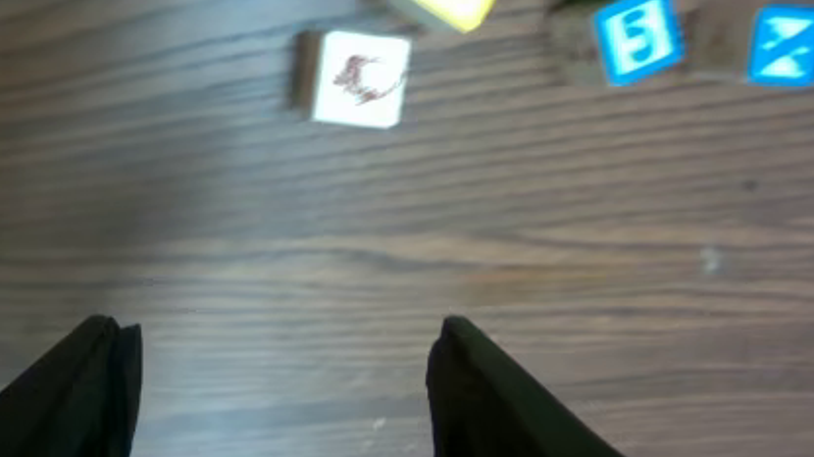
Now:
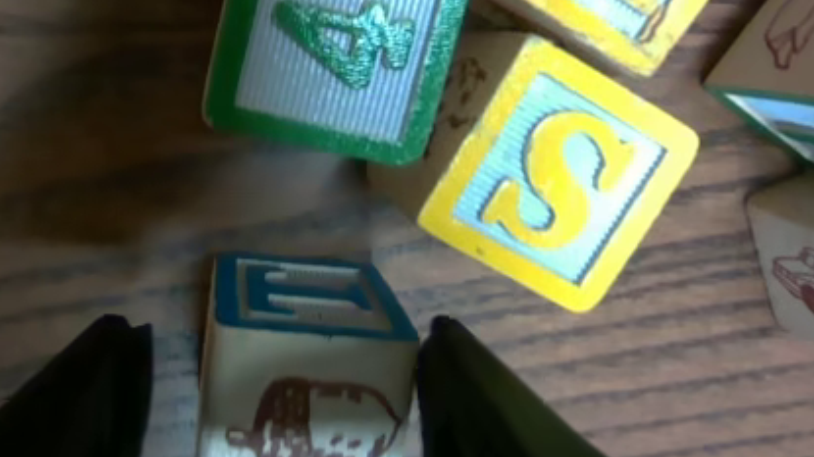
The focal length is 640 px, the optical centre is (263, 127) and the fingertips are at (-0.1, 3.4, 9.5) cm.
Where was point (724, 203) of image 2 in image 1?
[536, 17]
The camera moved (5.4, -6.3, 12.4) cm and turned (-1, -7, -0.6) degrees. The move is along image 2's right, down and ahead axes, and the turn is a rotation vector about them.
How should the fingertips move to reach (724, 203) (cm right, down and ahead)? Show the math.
Match in image 1: (536, 17)
Lens distortion: small
Corrected for the turn = (536, 17) rotated by (1, 7, 0.6) degrees = (636, 2)
Parallax in y = 2 - 203 = -201 px
Pixels from centre = 2 - 127 = -125 px
Depth = (focal length * move down - pixels from centre * move ahead) / parallax = (640 * (-6.3) - (-125) * 12.4) / (-201) = (-4032 - (-1550)) / (-201) = -2482 / (-201) = 12.3 cm
Right of the camera = (x - centre x) * depth / focal length = (724 - 263) * 12.3 / 640 = 8.9 cm
Down from the camera = (y - centre y) * depth / focal length = (203 - 127) * 12.3 / 640 = 1.5 cm
Offset = (right, down, depth) - fingertips = (8.9, 1.5, 12.3) - (-0.1, 3.4, 9.5) = (9.0, -1.9, 2.8) cm
Between the fingers? no
